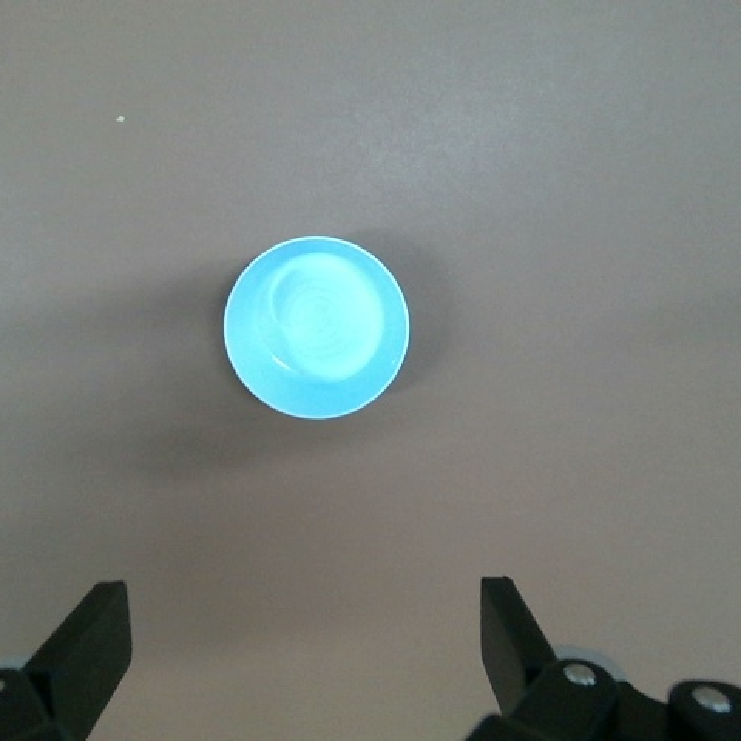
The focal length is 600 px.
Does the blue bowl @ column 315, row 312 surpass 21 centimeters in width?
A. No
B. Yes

A

